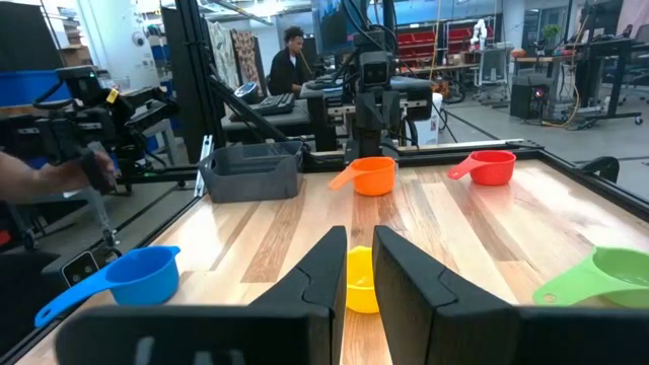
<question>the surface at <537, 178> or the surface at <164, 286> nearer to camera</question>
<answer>surface at <164, 286></answer>
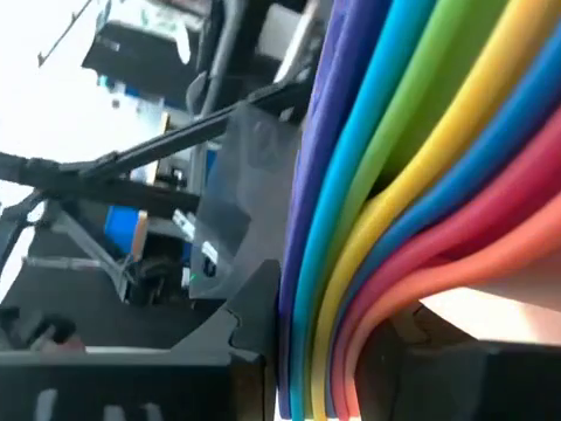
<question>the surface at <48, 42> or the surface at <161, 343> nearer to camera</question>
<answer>surface at <161, 343></answer>
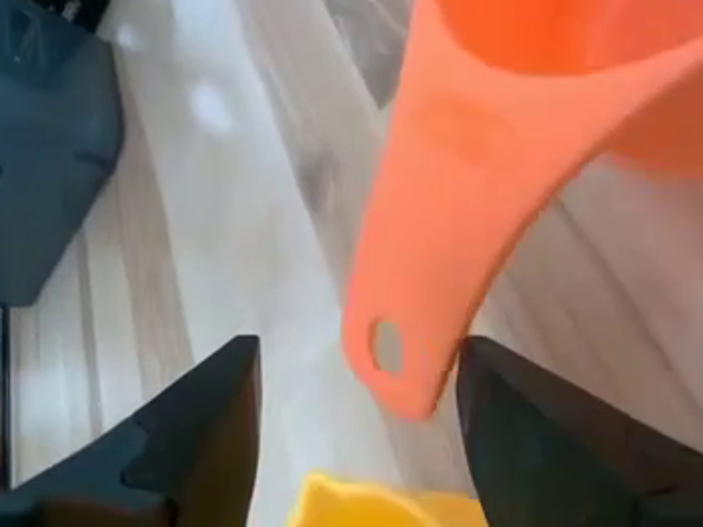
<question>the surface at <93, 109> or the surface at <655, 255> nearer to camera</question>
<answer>surface at <655, 255></answer>
